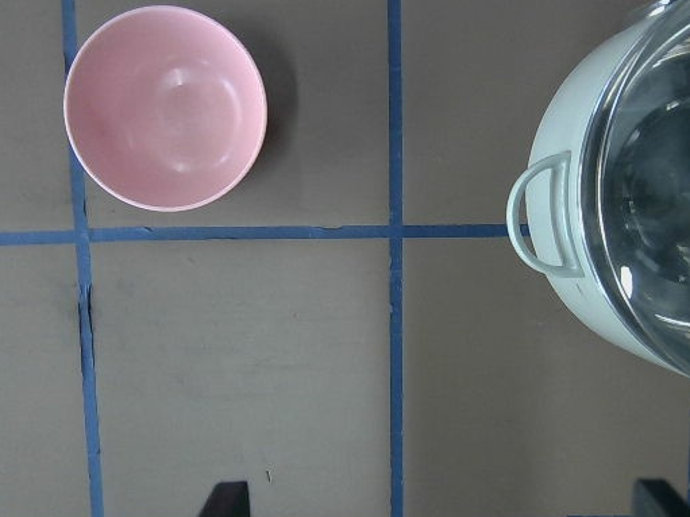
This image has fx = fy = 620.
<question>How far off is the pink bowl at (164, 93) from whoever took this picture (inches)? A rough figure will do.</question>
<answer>Seen from the camera, the pink bowl at (164, 93) lies at a depth of 18in.</answer>
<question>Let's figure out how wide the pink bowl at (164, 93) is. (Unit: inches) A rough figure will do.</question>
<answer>Edge to edge, the pink bowl at (164, 93) spans 5in.</answer>
